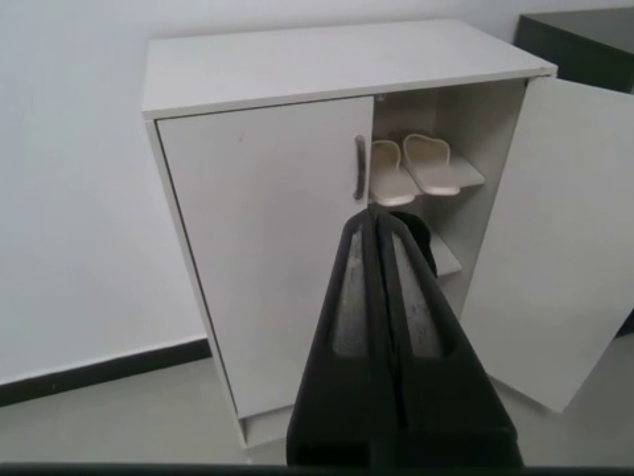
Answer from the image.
Operator: In terms of distance to the camera, which is greater: the point at x=217, y=347 or the point at x=606, y=93?
Robot: The point at x=217, y=347.
Operator: How far into the scene is the point at x=313, y=233, counting from the camera? Measure in inches. Round it.
Robot: Approx. 24 inches.
Operator: How far does the point at x=214, y=417 lie from the point of view of this shot? Measure in inches. Round it.
Robot: Approx. 40 inches.
